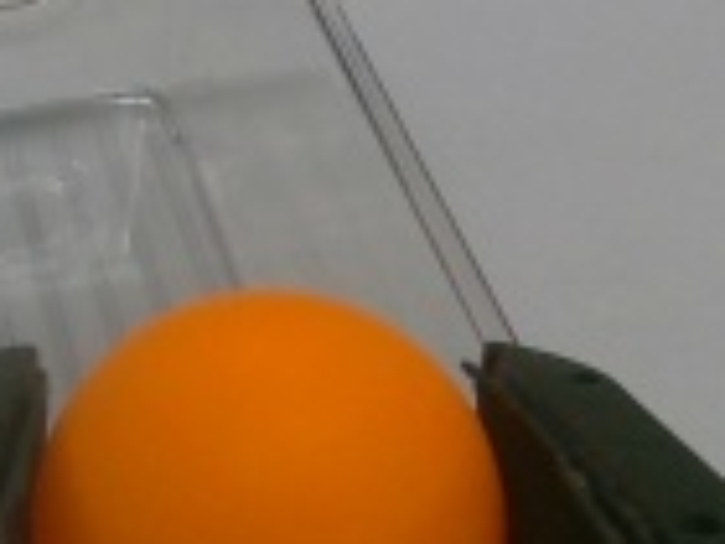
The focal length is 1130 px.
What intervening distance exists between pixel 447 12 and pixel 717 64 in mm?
64

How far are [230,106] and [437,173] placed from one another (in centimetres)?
4.7

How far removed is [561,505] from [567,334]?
0.496ft

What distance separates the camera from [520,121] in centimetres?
26.4

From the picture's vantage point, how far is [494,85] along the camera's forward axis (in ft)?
0.886

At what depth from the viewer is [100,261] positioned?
0.710 feet

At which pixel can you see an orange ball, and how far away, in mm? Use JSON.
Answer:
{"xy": [271, 520], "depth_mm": 75}

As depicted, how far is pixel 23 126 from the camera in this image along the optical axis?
0.232 metres

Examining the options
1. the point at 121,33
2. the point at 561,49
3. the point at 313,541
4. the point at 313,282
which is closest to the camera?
the point at 313,541

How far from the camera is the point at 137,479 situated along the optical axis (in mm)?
78

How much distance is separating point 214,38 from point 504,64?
0.067 metres

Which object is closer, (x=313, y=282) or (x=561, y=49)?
(x=313, y=282)

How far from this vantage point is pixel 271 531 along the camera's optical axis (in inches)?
2.96

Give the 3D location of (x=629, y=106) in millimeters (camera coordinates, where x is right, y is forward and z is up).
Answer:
(58, 273, 37)

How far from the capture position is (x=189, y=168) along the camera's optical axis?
236mm

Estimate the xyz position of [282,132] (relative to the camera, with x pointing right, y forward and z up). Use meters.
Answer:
(-0.018, 0.248, 0.030)

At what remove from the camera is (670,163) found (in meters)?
0.264
